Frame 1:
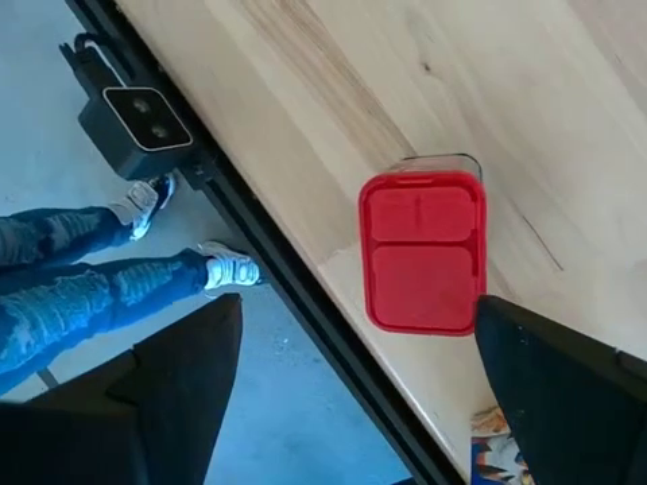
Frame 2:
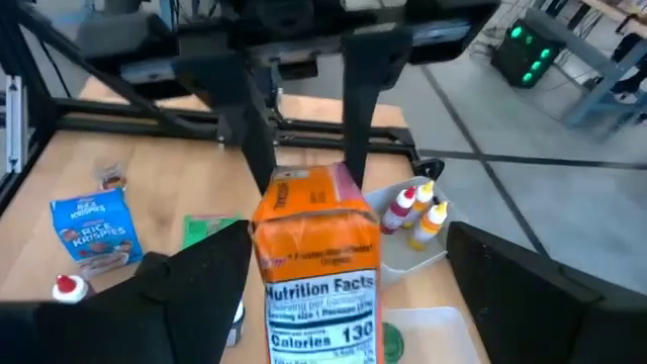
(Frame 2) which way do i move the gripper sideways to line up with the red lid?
left

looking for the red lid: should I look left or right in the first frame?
right

